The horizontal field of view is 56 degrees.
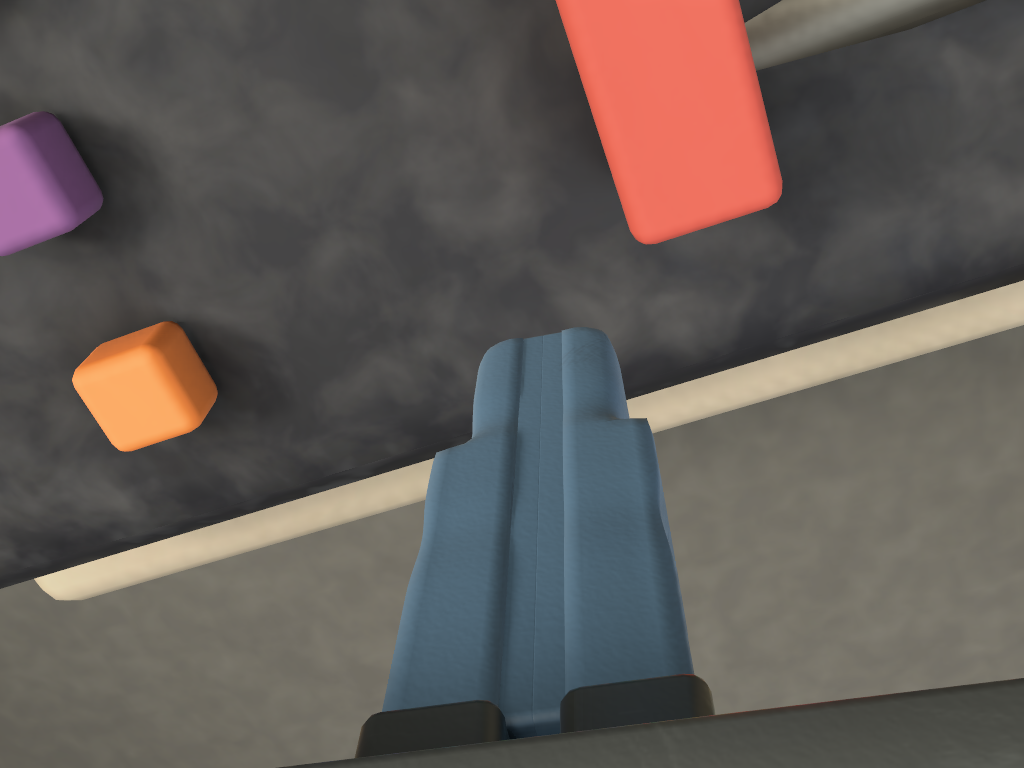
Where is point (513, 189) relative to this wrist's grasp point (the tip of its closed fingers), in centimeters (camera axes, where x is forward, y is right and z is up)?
(29.1, -0.7, 9.4)

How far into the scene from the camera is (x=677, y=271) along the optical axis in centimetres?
46.0

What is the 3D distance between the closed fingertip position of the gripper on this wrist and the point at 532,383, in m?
0.02

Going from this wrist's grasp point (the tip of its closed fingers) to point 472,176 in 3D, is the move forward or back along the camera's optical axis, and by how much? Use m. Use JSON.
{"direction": "forward", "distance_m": 0.289}

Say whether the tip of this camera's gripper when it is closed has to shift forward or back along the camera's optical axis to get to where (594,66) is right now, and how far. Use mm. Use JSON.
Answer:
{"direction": "forward", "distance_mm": 187}

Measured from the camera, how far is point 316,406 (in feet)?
1.66

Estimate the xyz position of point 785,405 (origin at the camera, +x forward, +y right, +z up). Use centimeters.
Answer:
(115.1, 32.7, -2.6)

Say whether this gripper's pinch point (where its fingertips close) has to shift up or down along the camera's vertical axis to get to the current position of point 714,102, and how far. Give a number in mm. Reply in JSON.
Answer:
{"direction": "up", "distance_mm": 105}

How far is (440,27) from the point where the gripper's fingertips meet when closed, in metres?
0.30

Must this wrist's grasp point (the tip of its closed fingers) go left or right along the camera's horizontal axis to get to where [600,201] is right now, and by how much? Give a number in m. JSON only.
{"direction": "right", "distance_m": 0.033}

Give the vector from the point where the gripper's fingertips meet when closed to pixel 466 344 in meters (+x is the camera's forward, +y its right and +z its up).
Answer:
(0.331, -0.031, 0.024)

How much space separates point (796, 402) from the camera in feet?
3.77

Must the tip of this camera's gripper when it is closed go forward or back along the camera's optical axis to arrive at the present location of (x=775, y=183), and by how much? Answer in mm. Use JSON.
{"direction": "forward", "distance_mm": 205}

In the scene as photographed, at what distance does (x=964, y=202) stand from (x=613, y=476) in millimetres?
394

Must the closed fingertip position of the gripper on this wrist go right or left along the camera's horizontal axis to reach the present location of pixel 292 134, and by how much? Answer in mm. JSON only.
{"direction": "left", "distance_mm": 108}

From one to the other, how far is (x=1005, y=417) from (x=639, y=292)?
2.833ft

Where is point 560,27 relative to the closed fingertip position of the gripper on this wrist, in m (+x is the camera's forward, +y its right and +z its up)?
(0.257, 0.013, 0.156)

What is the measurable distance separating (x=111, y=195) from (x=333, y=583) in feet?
3.07

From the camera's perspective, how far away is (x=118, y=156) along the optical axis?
44.6cm

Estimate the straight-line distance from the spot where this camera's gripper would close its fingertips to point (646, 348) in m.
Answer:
0.34
